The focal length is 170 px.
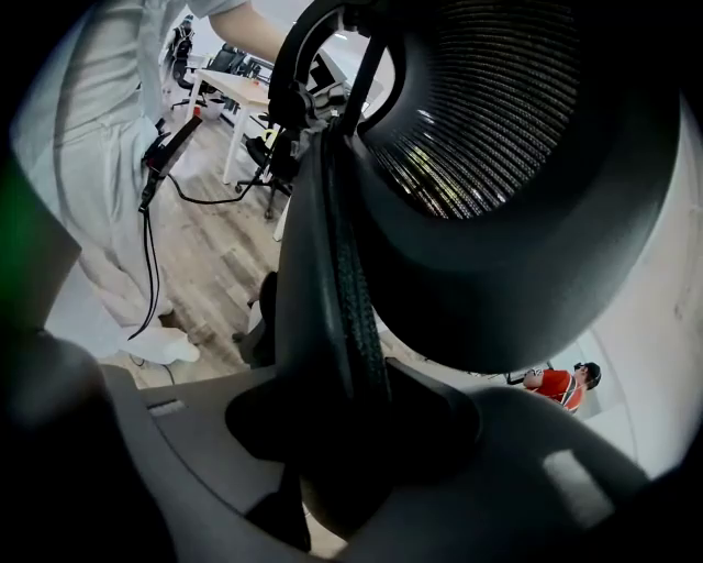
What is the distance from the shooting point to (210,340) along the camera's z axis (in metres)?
0.70

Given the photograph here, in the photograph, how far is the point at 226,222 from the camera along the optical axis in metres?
1.03

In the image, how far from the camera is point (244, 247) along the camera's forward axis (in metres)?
1.05

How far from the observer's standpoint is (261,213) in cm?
126.8

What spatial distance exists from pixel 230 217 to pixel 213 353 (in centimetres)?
97.4

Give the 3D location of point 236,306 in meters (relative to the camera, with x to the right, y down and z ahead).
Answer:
(-0.697, 0.162, 0.872)

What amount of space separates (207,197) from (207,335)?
1063 millimetres

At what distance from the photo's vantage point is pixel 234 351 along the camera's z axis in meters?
0.76

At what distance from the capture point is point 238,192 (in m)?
1.20

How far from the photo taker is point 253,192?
1.29m

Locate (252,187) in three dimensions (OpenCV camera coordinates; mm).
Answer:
(-949, -867, 1307)

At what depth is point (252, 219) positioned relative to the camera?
46.57 inches

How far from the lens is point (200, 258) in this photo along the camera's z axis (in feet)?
2.70

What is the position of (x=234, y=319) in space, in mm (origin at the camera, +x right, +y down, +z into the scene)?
(-687, 234, 832)

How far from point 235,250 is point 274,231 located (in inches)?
14.60

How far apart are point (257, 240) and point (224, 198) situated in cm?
49.7

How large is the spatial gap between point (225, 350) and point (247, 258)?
2.008 feet
